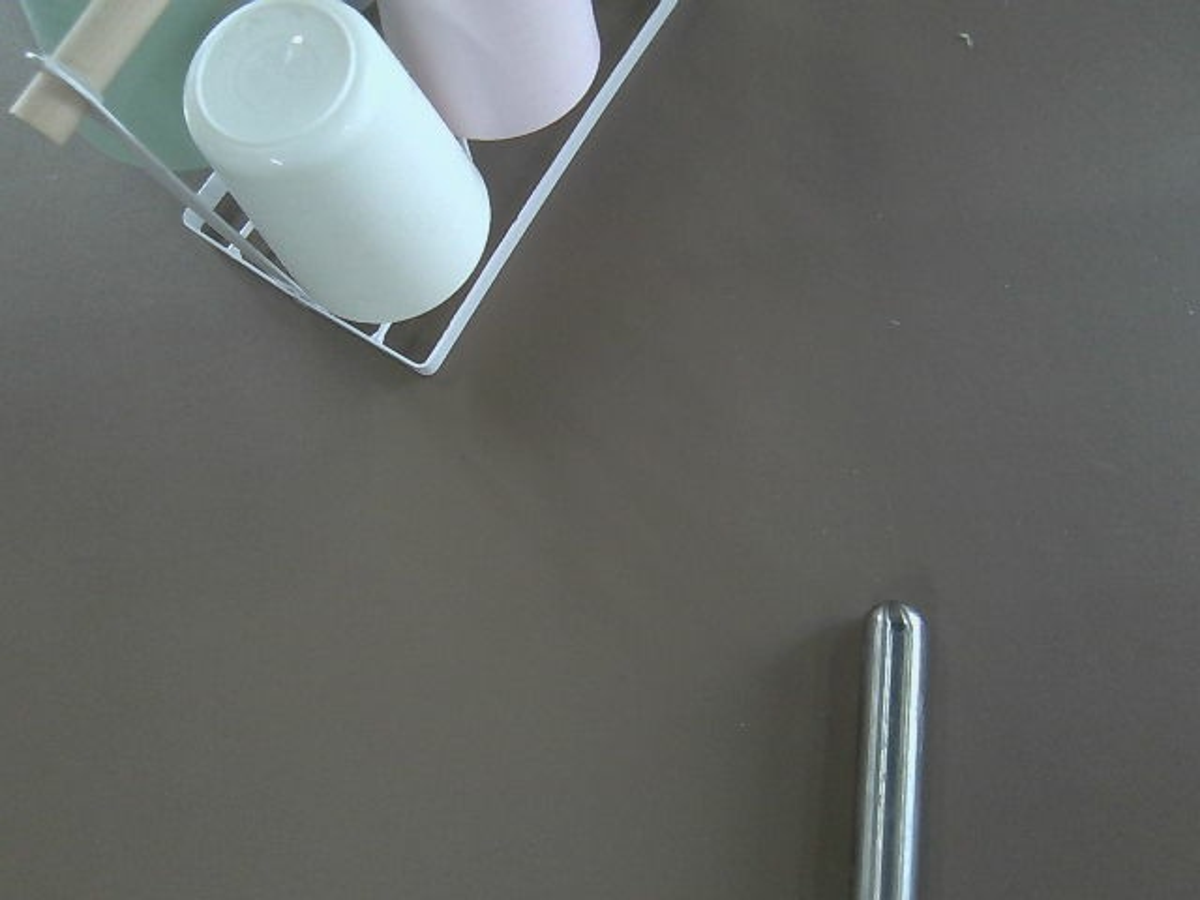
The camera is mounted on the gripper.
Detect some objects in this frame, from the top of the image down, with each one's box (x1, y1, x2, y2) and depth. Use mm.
1. white cup: [184, 0, 489, 322]; 235 mm
2. light green cup: [21, 0, 246, 171]; 274 mm
3. pink cup: [379, 0, 600, 139]; 278 mm
4. white wire dish rack: [26, 0, 679, 375]; 291 mm
5. silver metal rod: [24, 51, 306, 302]; 257 mm
6. silver metal rod: [853, 602, 926, 900]; 339 mm

